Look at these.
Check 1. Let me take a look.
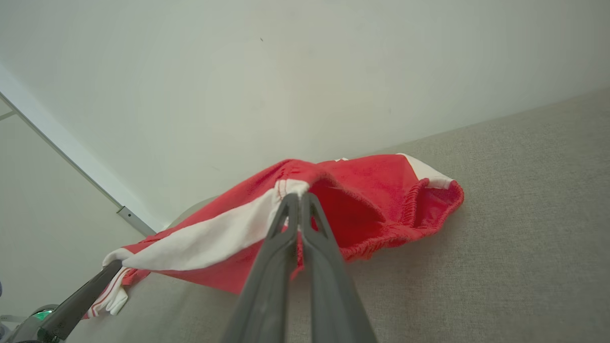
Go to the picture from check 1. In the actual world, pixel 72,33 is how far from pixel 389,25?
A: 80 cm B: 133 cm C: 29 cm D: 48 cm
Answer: A
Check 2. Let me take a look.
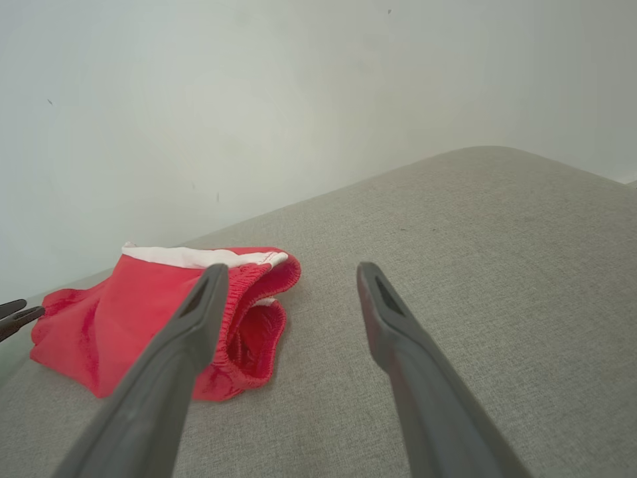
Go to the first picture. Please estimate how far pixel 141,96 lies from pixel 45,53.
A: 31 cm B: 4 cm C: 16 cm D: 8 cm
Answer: A
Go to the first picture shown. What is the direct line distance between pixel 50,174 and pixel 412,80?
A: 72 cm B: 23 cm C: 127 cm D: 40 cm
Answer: C
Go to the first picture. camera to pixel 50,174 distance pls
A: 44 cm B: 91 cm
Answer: B
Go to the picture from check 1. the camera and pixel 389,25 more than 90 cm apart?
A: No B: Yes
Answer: A
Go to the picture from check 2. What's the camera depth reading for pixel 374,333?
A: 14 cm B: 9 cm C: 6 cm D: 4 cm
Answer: B
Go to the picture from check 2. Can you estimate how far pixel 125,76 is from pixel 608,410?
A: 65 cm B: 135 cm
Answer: A
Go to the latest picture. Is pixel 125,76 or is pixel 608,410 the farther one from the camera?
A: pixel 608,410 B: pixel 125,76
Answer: B
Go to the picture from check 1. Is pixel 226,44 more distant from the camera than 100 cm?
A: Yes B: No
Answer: B
